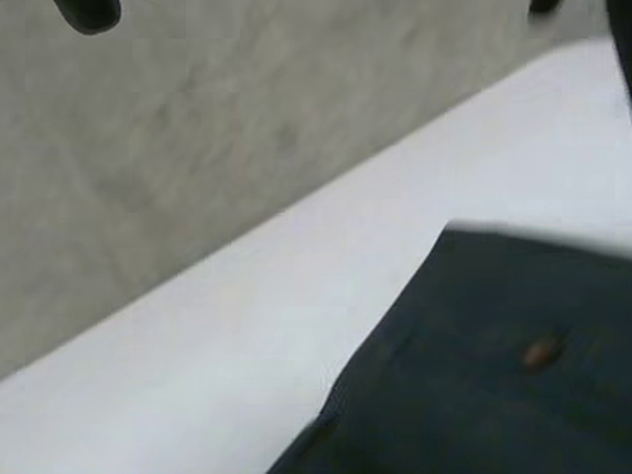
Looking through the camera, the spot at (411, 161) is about 704 millimetres away.
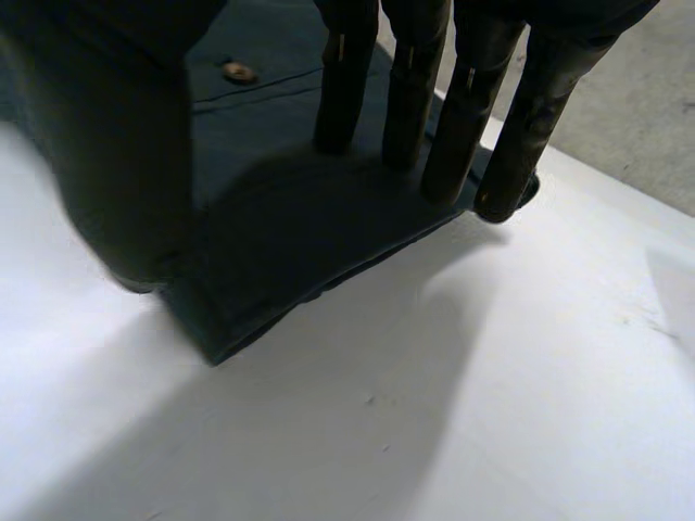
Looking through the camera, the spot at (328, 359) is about 143 millimetres away.
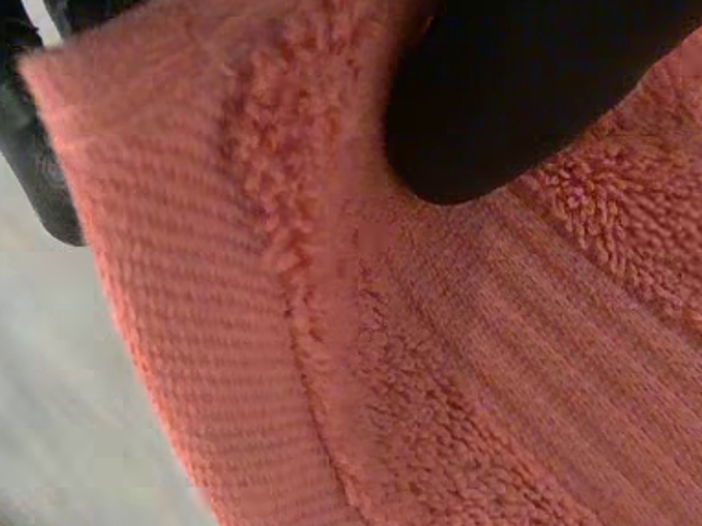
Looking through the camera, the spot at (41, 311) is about 564 millimetres away.
